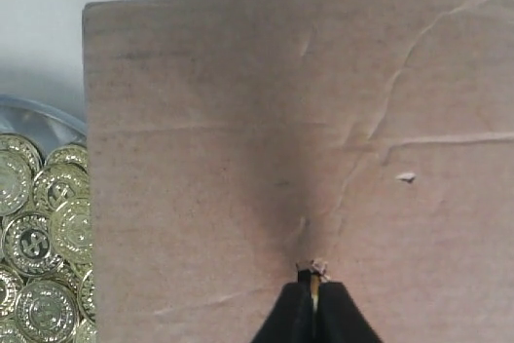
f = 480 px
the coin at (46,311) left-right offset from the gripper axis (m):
left by 0.132
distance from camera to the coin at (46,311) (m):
0.242
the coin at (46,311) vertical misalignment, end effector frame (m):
down by 0.070
